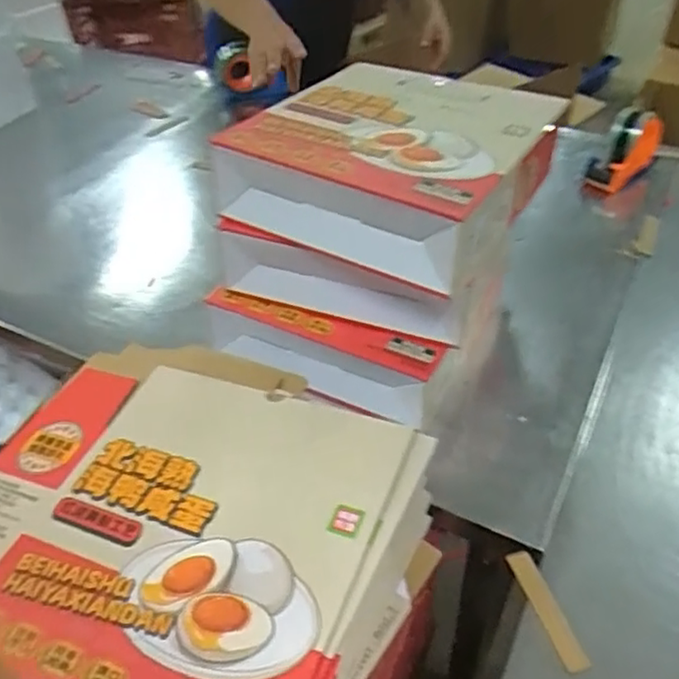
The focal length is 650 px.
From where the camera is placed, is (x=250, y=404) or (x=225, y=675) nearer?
(x=225, y=675)

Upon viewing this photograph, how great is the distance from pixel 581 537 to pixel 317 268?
14.59 inches

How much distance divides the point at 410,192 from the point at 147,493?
0.356 m

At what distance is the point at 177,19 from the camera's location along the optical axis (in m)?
2.460

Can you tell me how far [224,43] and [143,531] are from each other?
119.1 cm

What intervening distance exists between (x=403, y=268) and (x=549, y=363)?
0.244m

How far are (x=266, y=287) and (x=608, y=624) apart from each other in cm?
47.0

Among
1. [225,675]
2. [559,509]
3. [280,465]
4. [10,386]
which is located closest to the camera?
[225,675]

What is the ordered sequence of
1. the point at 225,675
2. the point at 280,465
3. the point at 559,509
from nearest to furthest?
the point at 225,675
the point at 280,465
the point at 559,509

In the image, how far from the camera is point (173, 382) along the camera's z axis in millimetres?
655

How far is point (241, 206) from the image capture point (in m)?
0.705

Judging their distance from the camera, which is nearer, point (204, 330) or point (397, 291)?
point (397, 291)

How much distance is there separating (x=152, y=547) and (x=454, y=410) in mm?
380

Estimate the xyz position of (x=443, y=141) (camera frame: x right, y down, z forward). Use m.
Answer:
(0.107, -0.204, 0.676)

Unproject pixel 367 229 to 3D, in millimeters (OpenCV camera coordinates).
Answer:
(27, -106, 629)

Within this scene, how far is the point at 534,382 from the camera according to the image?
0.754 meters

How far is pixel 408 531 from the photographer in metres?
0.573

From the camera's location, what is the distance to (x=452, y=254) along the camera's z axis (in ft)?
2.015

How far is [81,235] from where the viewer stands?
1113mm

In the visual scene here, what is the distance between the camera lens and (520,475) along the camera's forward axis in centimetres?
67.1

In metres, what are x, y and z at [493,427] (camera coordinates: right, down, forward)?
(0.172, 0.098, 0.730)

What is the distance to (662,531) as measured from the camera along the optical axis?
2.036 feet

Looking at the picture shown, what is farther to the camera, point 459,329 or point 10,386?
point 10,386
